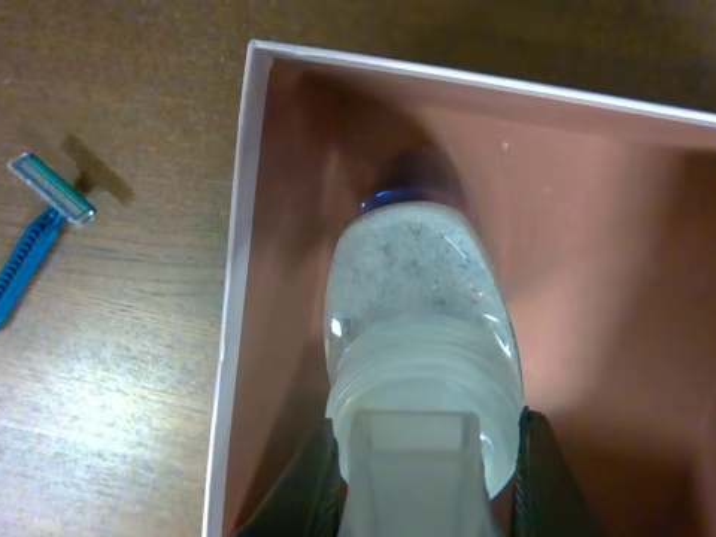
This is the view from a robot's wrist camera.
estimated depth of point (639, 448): 21.6 cm
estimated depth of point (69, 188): 24.3 cm
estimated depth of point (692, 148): 17.9 cm
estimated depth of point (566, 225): 20.3 cm
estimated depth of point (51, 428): 29.7 cm
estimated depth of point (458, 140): 20.5 cm
